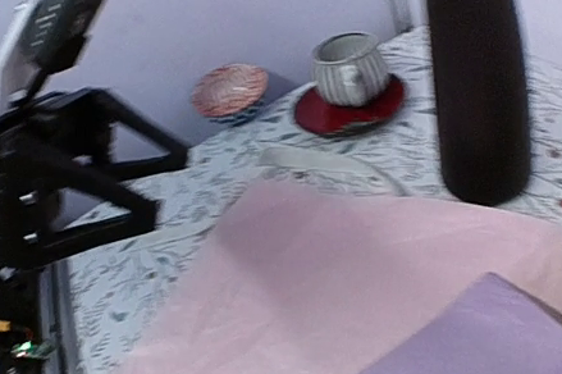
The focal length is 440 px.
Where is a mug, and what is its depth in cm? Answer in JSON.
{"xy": [350, 73], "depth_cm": 50.8}
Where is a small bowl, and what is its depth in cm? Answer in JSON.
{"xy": [228, 95], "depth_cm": 63.8}
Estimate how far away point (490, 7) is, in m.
0.267
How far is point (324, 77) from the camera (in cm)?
53.0
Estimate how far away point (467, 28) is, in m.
0.283
